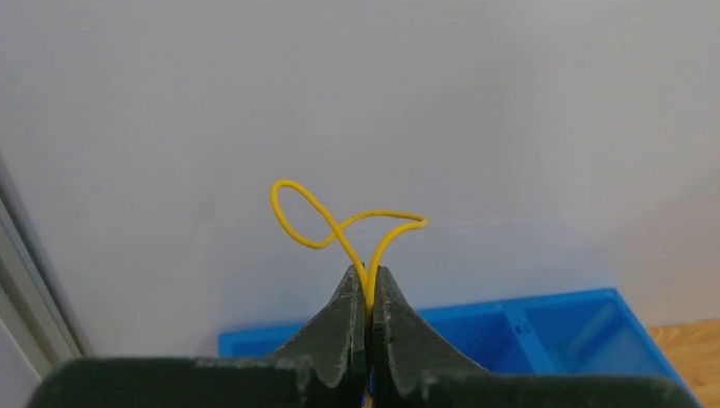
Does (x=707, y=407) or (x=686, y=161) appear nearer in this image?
(x=686, y=161)

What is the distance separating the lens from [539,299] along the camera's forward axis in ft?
1.642

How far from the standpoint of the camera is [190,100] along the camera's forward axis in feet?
0.870

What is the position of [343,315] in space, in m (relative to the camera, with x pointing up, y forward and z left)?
(-0.025, 0.099, 0.004)

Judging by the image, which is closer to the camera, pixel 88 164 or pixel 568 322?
pixel 88 164

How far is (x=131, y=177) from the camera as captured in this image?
291 mm

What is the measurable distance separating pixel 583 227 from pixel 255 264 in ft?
1.020

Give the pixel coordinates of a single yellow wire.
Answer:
(341, 228)

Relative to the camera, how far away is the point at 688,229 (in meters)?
0.478

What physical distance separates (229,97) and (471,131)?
166mm

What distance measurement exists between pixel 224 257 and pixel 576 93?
29.1cm

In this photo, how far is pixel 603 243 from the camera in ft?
1.506

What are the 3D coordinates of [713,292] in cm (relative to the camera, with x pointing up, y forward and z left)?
(-12.3, 60.6, -49.4)

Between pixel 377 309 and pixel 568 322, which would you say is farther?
pixel 568 322

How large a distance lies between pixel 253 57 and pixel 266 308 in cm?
23.9

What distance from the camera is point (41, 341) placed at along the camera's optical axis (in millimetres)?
340

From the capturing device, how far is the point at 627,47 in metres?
0.303

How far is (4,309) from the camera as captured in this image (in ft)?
0.974
